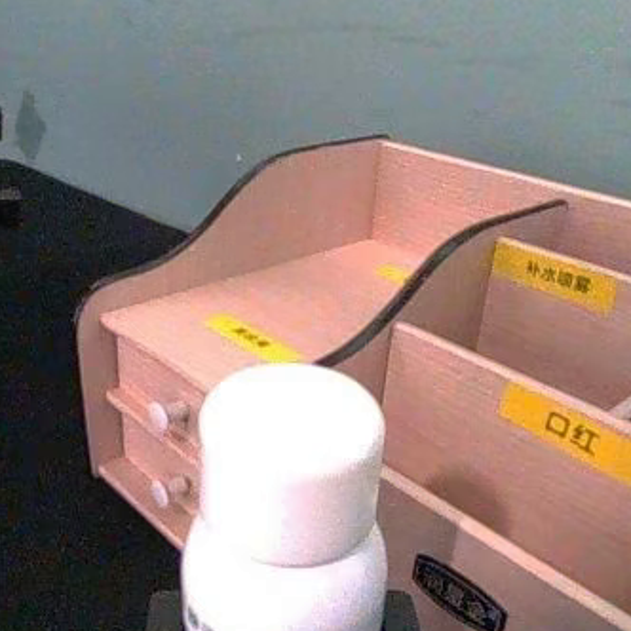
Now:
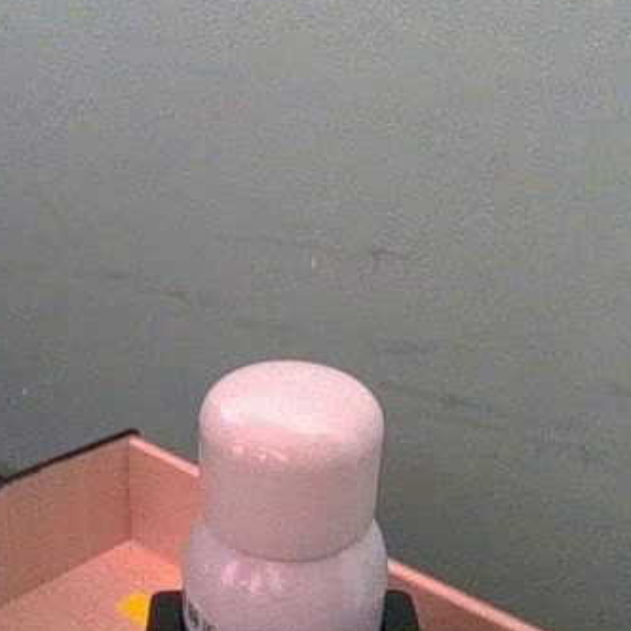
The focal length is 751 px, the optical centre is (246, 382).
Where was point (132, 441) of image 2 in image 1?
[384, 143]
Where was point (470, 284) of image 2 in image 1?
out of view
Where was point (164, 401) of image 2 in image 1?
hidden
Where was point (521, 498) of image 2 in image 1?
out of view
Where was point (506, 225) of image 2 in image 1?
out of view
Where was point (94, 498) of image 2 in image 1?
[348, 190]
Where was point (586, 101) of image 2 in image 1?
out of view
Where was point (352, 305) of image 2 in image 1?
[594, 25]
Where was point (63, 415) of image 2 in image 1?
hidden
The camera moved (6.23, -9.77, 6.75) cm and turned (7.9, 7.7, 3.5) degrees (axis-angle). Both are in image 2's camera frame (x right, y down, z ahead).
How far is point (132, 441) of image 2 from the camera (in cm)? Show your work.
Same point in image 1: (384, 143)
Lens distortion: small
Corrected for the turn = (384, 143) rotated by (-7.9, -7.7, -3.5) degrees = (268, 251)
Parallax in y = 251 - 441 = -190 px
Pixels from centre = 251 - 382 = -131 px
Depth = (focal length × move down - pixels from centre × move ahead) / parallax = (751 × (-9.77) - (-131) × 6.75) / (-190) = (-7337.27 - (-884.25)) / (-190) = -6453.02 / (-190) = 34.0 cm
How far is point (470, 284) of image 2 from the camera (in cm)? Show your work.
Same point in image 1: out of view, so can't triangulate
Estimated depth ≈ 30.6 cm
